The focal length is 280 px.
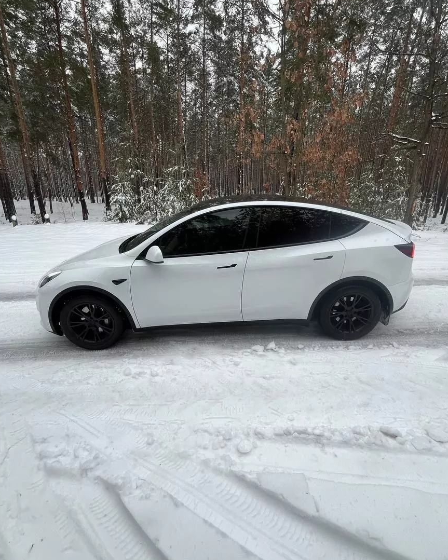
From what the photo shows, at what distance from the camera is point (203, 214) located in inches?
122

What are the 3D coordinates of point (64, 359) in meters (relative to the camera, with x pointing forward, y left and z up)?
(3.06, 1.79, -0.90)

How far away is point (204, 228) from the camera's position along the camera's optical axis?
3054mm

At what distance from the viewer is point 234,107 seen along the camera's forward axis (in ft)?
62.6

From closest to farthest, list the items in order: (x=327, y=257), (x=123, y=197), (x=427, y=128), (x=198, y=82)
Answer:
(x=327, y=257)
(x=427, y=128)
(x=123, y=197)
(x=198, y=82)

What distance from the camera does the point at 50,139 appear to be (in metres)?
25.4

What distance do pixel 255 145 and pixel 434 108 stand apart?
14.3 m

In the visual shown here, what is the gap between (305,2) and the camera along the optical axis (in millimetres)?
6110

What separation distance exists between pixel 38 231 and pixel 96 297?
10.9 metres

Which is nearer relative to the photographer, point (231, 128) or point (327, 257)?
point (327, 257)

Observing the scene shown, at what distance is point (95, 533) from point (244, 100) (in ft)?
51.5

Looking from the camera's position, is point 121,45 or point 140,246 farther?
point 121,45

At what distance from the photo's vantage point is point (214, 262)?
2.94 m

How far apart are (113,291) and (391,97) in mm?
20985

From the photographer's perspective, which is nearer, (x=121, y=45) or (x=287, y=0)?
(x=287, y=0)

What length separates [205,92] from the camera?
18.0m

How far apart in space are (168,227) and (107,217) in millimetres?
13949

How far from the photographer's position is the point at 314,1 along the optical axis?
246 inches

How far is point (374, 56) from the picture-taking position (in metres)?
13.7

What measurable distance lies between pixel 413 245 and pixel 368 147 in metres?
22.3

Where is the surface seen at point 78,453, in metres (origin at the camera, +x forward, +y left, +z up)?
(1.90, 1.02, -1.22)

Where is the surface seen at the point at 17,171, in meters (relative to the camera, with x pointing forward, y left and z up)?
(43.78, 32.25, 16.90)

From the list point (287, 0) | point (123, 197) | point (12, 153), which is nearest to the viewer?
point (287, 0)
